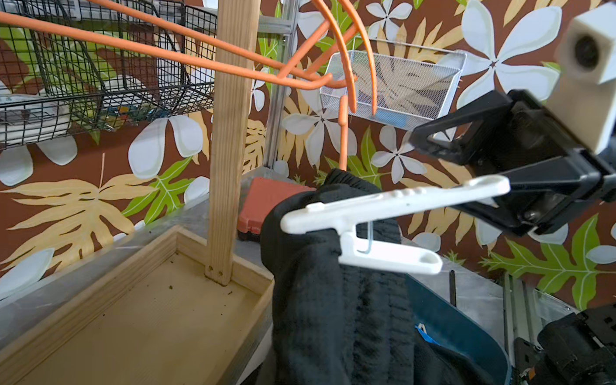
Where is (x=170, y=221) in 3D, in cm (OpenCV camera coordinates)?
(-30.9, 6.1, 65.0)

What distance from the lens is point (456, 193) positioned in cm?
11.2

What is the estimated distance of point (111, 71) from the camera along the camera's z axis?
467 millimetres

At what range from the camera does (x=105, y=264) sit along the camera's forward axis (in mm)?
517

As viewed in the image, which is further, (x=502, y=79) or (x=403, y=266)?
(x=502, y=79)

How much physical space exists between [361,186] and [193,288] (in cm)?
46.4

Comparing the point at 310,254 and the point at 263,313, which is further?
the point at 263,313

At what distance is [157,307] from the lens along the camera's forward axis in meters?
0.467

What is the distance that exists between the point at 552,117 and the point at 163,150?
628 mm

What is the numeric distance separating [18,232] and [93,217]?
0.354 feet

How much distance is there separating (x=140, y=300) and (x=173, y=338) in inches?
3.52

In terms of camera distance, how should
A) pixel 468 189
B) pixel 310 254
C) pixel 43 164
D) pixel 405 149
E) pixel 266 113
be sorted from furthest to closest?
pixel 266 113 > pixel 405 149 > pixel 43 164 > pixel 468 189 > pixel 310 254

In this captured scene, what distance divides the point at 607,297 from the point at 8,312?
3.699ft

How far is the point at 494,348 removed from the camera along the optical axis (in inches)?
18.90

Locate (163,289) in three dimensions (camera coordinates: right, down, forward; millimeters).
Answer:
(-248, 157, 495)

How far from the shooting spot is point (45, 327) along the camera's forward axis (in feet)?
1.199

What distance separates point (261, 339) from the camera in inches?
18.51

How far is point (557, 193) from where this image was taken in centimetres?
19.6

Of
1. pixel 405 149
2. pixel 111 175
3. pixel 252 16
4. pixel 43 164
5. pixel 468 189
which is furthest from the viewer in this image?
pixel 405 149

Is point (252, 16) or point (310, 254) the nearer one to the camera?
point (310, 254)

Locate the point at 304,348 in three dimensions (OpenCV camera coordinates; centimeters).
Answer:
(-0.1, 3.5, 7.0)

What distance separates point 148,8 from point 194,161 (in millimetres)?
325

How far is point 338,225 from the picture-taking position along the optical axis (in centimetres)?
10.6
